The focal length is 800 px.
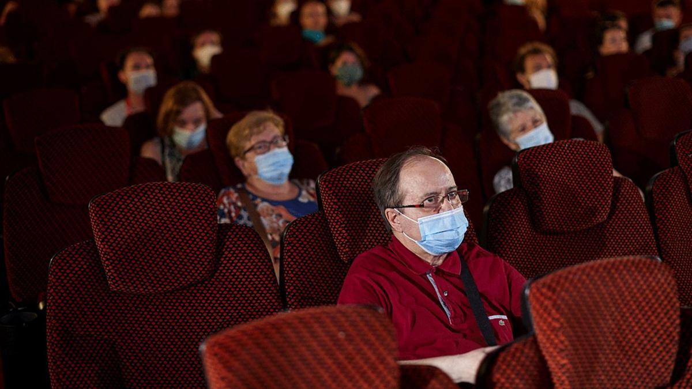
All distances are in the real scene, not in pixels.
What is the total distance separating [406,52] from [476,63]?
541 mm

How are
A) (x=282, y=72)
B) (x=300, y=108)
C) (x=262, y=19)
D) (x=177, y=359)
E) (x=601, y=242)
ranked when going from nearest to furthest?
(x=177, y=359) → (x=601, y=242) → (x=300, y=108) → (x=282, y=72) → (x=262, y=19)

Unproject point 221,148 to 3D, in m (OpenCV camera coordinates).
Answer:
(-0.48, -0.18, 3.08)

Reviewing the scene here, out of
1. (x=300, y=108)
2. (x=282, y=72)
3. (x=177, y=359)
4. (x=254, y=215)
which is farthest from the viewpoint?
(x=282, y=72)

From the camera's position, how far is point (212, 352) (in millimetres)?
1332

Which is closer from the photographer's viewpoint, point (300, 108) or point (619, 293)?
point (619, 293)

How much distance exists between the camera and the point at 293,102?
14.2ft

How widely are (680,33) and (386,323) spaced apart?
485cm

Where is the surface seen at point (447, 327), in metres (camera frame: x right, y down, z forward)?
(0.25, 0.32, 1.97)

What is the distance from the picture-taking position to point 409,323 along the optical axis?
6.32ft

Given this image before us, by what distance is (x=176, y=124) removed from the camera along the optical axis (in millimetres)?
3834

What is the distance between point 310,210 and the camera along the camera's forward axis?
10.0 ft

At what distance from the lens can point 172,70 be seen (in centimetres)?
561

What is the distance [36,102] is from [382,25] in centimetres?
332

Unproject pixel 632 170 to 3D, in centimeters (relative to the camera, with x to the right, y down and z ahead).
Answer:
(129, -11, 362)

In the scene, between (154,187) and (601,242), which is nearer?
(154,187)

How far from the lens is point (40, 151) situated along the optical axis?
275cm

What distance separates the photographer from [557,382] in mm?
1512

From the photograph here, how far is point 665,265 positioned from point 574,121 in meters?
2.06

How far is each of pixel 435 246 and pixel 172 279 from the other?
66 centimetres

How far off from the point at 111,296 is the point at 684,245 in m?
1.76

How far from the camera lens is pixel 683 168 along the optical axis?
2598mm

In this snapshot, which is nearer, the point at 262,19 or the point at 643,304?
the point at 643,304
